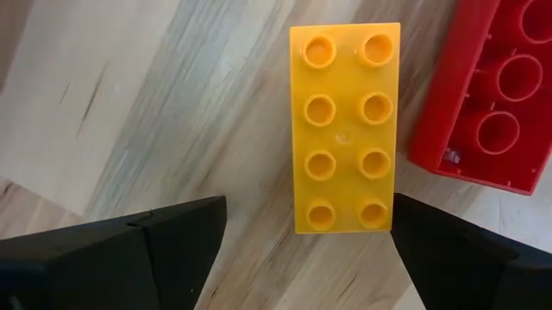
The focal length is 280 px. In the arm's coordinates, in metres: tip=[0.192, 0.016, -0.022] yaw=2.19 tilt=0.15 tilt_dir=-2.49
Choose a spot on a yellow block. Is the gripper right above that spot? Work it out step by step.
Yellow block: pixel (346, 129)
Spot straight below the gripper: (304, 206)
Error right in the image: about 0.010 m
Error up in the image: about 0.032 m
Image right, in the arm's axes = (cos(yaw), sin(yaw)) = (cos(2.19), sin(2.19)) = (-0.580, 0.814)
Image up, in the arm's axes = (-sin(yaw), cos(yaw)) = (-0.814, -0.580)
Move = error right * image right + error up * image up = 0.010 * (-0.580, 0.814) + 0.032 * (-0.814, -0.580) = (-0.032, -0.010) m
Target = tip + move = (0.192, 0.016) + (-0.032, -0.010) = (0.160, 0.006) m
Length of the move = sqrt((-0.032)^2 + (-0.010)^2) = 0.034 m
Lined up (within 0.02 m)? 0.034 >= 0.02, so no
